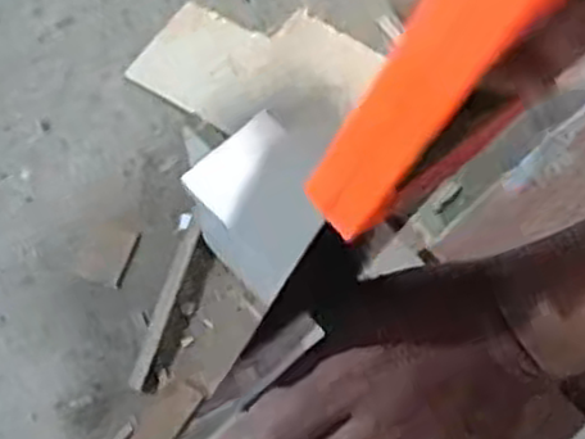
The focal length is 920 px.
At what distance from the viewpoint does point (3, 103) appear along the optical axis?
128.7 cm

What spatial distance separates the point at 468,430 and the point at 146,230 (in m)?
0.881

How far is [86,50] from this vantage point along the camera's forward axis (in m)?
1.313

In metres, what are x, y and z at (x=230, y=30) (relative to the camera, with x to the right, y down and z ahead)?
(-0.090, -0.275, 1.339)

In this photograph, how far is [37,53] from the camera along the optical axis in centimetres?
131.4

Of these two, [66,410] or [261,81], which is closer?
[66,410]

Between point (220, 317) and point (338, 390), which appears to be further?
point (220, 317)

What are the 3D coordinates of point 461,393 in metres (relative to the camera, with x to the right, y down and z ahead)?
(0.068, 0.070, 0.373)

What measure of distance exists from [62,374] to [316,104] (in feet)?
1.668

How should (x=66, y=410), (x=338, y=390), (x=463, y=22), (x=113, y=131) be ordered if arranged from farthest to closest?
(x=113, y=131), (x=66, y=410), (x=338, y=390), (x=463, y=22)

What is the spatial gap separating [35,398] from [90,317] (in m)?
0.120

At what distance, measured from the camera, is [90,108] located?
1.288m

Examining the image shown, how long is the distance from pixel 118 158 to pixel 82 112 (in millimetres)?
88

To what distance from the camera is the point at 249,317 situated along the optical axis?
1.187 m

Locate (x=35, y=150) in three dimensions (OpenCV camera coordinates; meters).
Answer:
(-0.352, -0.094, 1.263)

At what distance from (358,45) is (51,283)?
54.6cm

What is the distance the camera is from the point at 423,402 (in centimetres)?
36.5

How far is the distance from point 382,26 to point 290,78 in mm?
159

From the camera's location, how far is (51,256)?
3.978ft

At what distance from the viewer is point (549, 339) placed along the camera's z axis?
0.366 m

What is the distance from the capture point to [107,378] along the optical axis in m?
1.150

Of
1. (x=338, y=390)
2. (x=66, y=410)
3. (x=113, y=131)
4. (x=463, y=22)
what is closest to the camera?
(x=463, y=22)

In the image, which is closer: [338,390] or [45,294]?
[338,390]
